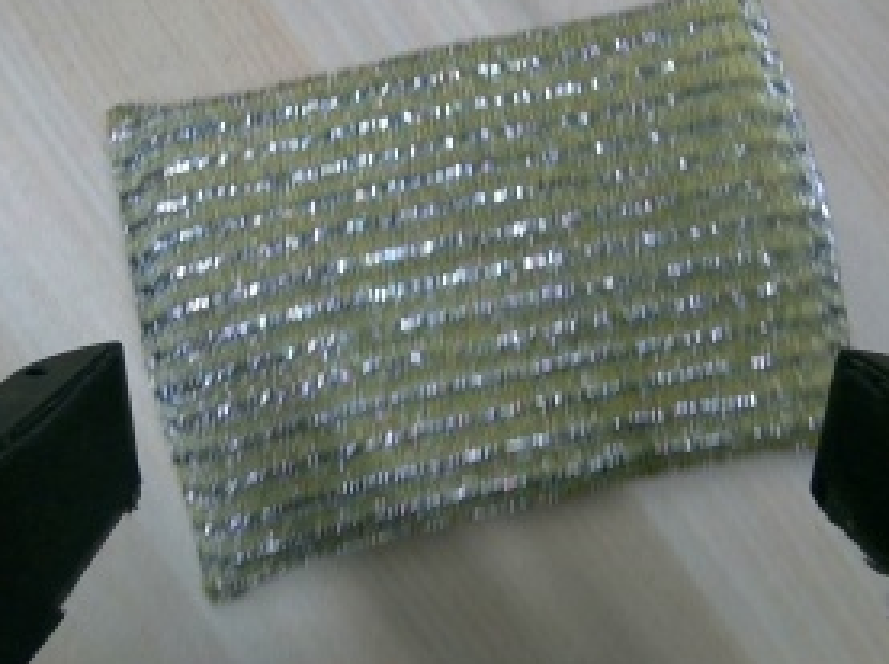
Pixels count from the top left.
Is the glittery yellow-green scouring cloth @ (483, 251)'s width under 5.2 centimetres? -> no
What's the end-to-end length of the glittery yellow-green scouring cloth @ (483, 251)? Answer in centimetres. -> 14 centimetres
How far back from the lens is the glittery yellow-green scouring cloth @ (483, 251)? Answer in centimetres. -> 14 centimetres
